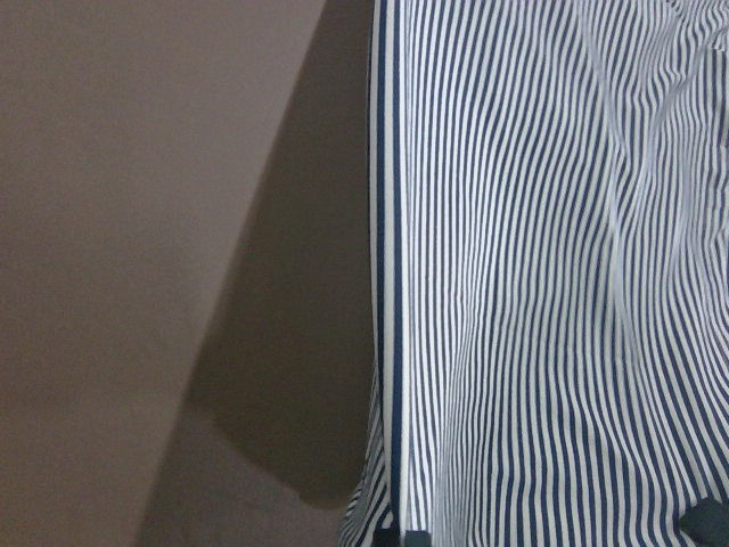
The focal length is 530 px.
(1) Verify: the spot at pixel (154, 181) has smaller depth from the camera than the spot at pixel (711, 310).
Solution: yes
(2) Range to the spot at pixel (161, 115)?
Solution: 20.8 cm
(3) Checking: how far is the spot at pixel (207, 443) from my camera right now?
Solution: 20.9 cm
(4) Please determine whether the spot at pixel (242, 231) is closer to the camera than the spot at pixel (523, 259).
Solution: yes
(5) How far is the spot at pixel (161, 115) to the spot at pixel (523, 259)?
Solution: 18.6 cm
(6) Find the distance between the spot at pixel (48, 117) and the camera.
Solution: 19.0 cm
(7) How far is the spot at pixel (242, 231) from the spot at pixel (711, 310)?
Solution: 27.4 cm
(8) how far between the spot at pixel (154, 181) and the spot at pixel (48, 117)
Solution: 4.1 cm
